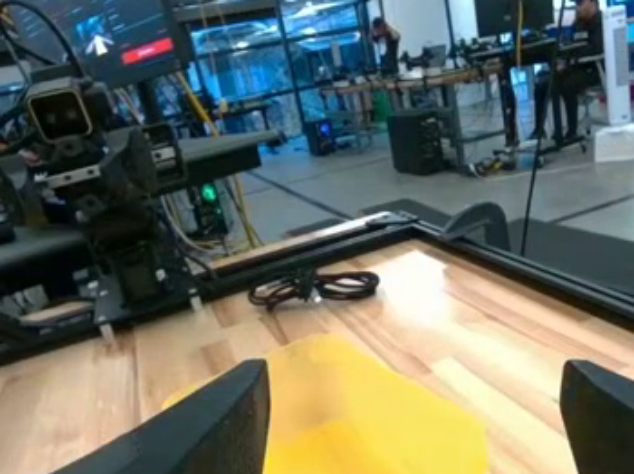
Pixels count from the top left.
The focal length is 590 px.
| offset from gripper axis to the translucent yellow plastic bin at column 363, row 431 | left: 0.014 meters, down: 0.191 meters |
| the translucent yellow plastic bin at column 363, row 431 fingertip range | 0.319 meters |
